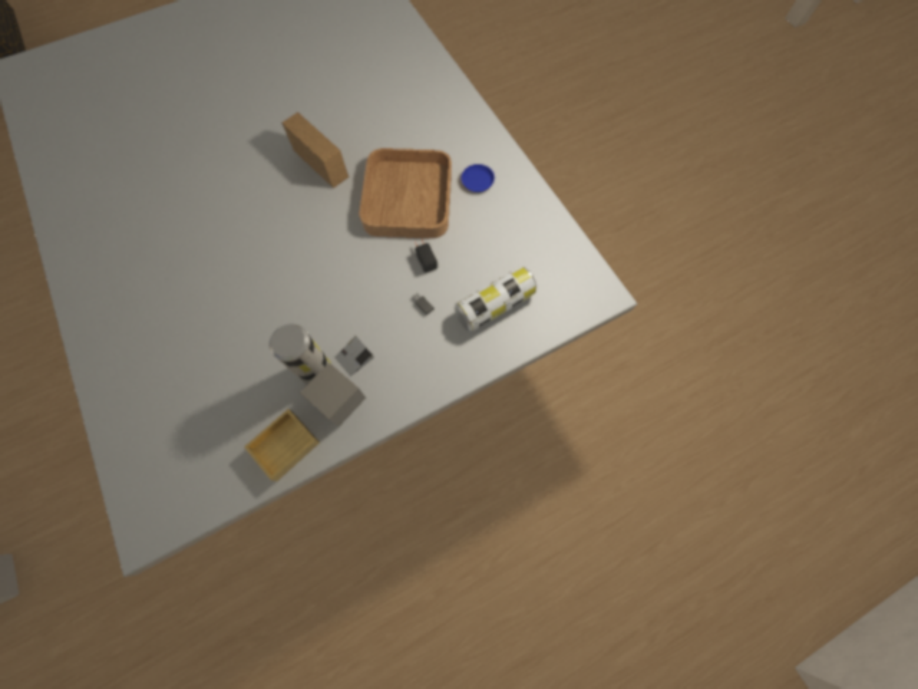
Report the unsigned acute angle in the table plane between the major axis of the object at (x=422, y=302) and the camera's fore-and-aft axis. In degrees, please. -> 42°
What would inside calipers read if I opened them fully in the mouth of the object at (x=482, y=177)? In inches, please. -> 2.3 inches
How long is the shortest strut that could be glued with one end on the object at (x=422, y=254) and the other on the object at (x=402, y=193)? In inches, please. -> 0.5 inches
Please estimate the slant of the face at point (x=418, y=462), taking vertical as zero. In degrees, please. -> 90°
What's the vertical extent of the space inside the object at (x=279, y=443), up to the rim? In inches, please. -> 0.8 inches
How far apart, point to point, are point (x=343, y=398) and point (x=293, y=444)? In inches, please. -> 4.6 inches
